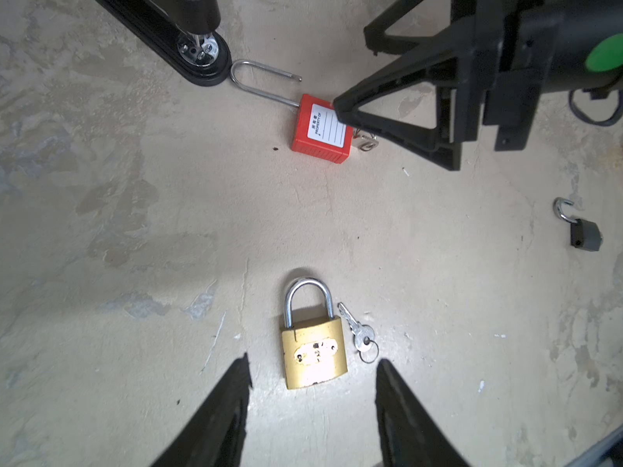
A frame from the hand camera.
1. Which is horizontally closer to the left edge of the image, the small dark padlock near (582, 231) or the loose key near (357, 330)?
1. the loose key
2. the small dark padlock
1
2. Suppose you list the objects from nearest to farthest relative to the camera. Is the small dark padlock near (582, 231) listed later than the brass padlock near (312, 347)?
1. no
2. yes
2
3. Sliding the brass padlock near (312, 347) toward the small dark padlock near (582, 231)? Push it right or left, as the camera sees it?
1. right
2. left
1
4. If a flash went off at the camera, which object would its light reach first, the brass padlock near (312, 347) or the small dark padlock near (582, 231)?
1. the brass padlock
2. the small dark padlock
1
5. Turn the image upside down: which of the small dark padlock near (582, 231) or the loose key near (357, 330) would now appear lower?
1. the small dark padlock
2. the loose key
1
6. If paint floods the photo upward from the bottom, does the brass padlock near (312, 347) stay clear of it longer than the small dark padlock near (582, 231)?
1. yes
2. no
2
